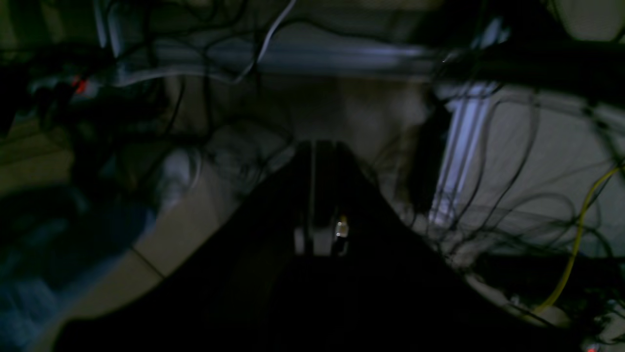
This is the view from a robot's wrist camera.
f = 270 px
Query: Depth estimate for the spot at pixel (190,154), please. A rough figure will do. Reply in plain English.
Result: The camera is 0.79 meters from the spot at pixel (190,154).
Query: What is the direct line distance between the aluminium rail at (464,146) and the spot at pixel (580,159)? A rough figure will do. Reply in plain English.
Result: I get 0.32 meters.
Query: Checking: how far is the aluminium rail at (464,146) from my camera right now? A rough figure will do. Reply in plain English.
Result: 0.63 meters, roughly.
